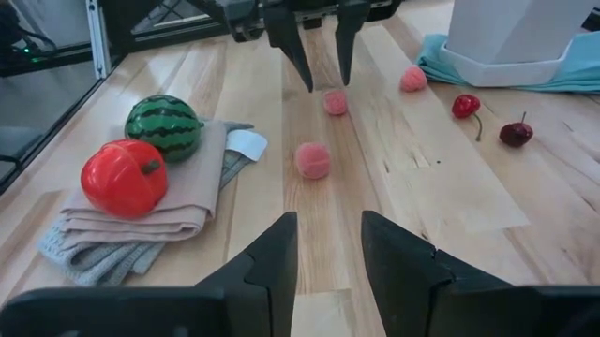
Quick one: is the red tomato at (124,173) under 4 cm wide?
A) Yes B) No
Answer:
B
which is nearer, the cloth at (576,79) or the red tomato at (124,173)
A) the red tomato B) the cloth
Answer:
A
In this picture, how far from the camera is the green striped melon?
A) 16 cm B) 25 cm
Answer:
B
